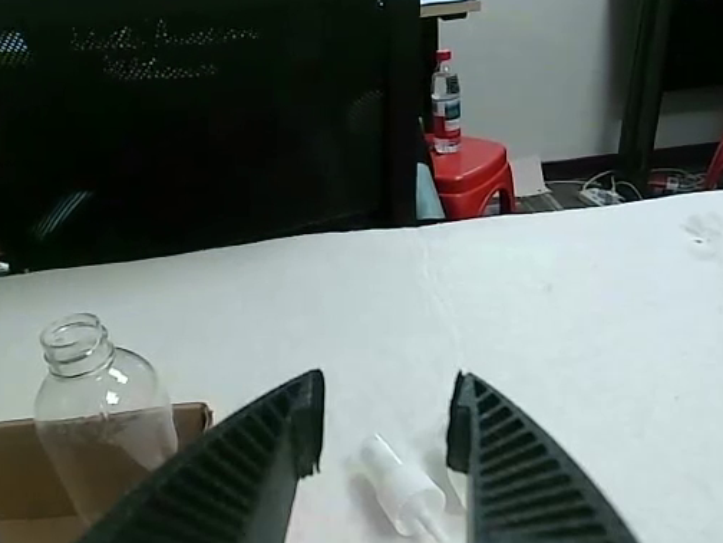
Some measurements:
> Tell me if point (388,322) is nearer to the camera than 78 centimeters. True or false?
true
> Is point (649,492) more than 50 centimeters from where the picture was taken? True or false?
false
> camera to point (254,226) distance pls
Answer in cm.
61.2
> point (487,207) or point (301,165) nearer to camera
point (301,165)
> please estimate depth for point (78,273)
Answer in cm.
46.6
